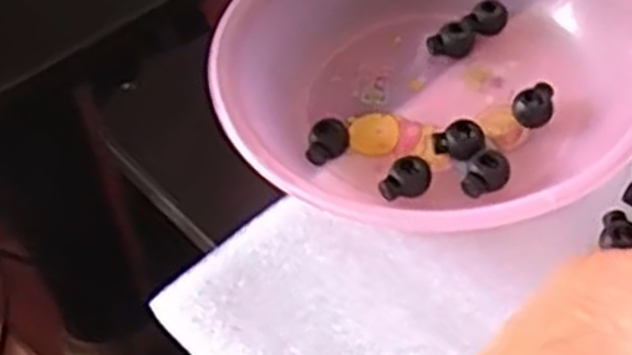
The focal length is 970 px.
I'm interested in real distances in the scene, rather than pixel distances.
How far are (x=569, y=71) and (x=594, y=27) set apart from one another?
30 millimetres

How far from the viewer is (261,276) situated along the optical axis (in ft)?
1.27

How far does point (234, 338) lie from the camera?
14.65 inches

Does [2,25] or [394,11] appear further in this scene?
[2,25]

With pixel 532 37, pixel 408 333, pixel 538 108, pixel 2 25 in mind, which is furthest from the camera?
pixel 2 25

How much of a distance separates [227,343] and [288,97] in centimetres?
12.4

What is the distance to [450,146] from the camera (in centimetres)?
40.9

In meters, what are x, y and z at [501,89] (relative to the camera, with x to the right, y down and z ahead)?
(0.085, -0.041, 0.441)

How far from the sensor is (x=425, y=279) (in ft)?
1.25

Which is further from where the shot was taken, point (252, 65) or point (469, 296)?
point (252, 65)

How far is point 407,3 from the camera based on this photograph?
477 millimetres

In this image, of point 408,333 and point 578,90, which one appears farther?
point 578,90

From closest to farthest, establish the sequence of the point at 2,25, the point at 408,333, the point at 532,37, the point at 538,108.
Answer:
1. the point at 408,333
2. the point at 538,108
3. the point at 532,37
4. the point at 2,25

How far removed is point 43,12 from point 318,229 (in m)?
0.40

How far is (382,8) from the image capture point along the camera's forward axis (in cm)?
47.5

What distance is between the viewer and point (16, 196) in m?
1.22

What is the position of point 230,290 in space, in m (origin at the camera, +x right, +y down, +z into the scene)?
(-0.034, 0.045, 0.385)

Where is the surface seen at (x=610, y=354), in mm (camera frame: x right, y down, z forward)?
(81, 48, 263)

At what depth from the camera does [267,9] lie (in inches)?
17.93

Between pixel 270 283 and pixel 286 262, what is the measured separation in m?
0.01

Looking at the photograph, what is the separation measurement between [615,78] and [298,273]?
0.16m

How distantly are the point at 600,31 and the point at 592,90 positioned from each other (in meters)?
0.03

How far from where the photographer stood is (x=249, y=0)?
0.45 m
